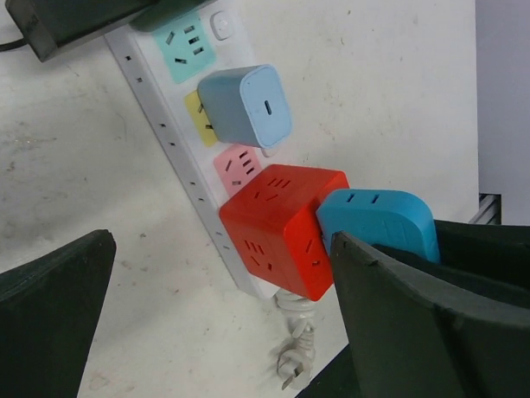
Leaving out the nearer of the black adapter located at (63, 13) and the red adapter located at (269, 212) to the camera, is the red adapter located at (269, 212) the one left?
yes
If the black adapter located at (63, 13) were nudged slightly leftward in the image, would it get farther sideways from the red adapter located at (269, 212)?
yes
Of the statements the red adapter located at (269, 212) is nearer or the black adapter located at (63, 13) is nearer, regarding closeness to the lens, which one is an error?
the red adapter is nearer
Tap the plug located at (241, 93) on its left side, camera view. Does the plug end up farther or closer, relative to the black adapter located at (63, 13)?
farther
